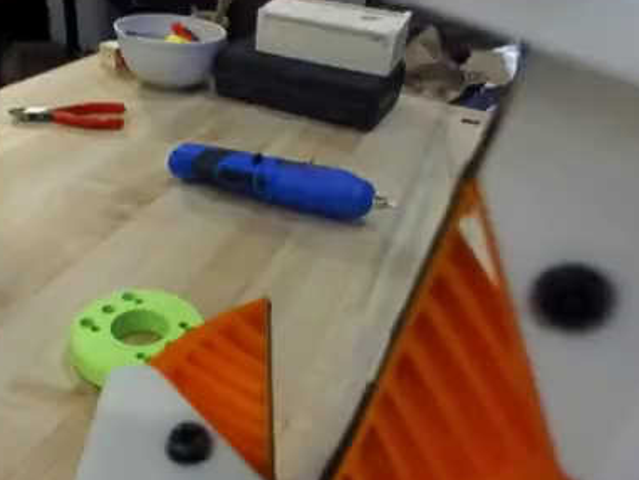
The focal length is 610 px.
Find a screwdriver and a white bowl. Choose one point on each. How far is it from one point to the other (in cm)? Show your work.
Screwdriver: pixel (272, 178), depth ≈ 57.9 cm
White bowl: pixel (166, 46), depth ≈ 78.6 cm
Difference across the image ≈ 25.0 cm
Depth difference = 78.6 - 57.9 = 20.7 cm
Distance = √(difference across the image² + depth difference²) = √(25.0² + 20.7²) = 32.5 cm
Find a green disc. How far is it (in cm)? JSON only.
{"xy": [136, 331], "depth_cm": 42.4}
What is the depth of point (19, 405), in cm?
36.6
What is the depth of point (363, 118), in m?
0.782
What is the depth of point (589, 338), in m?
0.101
